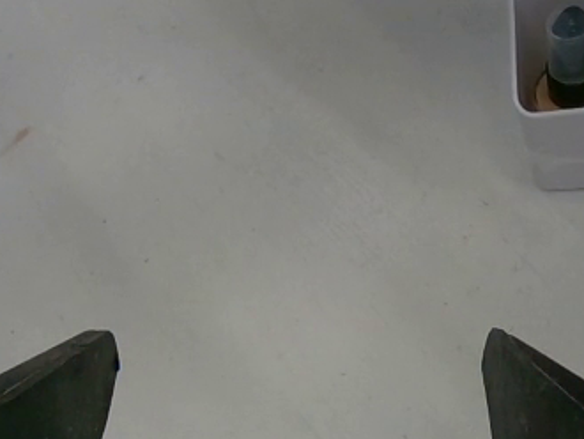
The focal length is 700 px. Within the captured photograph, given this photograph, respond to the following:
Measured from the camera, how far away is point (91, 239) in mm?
453

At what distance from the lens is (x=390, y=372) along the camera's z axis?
0.34 meters

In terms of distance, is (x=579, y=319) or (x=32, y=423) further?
(x=579, y=319)

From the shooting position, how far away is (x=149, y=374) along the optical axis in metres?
0.39

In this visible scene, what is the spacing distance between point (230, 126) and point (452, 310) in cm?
19.2

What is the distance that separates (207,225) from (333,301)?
0.325 ft

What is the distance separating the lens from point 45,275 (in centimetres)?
45.6

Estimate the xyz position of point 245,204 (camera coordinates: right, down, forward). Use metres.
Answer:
(-0.027, -0.008, 0.417)

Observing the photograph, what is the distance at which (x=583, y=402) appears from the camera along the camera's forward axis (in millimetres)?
99

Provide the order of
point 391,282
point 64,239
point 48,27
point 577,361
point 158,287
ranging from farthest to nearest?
point 48,27
point 64,239
point 158,287
point 391,282
point 577,361

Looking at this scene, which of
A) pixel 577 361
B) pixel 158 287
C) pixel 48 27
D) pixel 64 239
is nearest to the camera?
pixel 577 361

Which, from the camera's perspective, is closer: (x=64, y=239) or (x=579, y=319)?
(x=579, y=319)

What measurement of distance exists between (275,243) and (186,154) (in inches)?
3.83

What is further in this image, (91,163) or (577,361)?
(91,163)

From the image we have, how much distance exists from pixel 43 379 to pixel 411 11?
370mm

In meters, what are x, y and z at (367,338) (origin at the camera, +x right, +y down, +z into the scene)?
(0.038, 0.061, 0.349)

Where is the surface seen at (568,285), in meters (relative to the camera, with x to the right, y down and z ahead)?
(0.131, 0.031, 0.320)

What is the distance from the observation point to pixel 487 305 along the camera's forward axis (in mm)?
332

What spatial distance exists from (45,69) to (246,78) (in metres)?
0.18

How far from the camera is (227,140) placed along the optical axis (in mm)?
445

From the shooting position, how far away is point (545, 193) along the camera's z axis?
34.5cm

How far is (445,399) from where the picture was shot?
0.32 meters

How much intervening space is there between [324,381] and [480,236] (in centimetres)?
10.8
